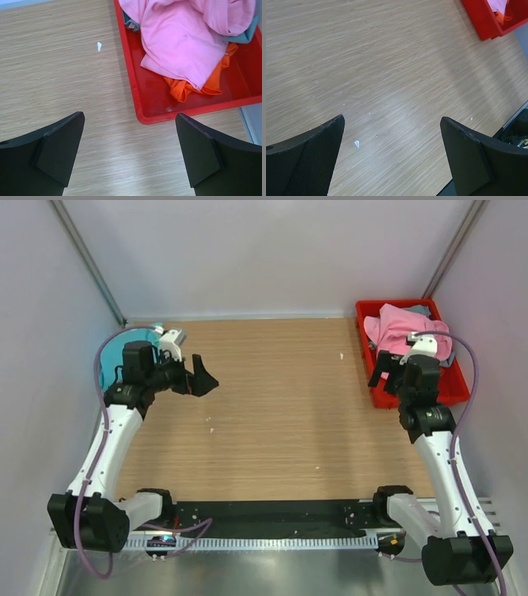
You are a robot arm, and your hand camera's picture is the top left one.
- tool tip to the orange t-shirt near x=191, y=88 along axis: 0.159 metres.
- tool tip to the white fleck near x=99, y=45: 0.336 metres.
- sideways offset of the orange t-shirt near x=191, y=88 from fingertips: 0.134 metres to the right.
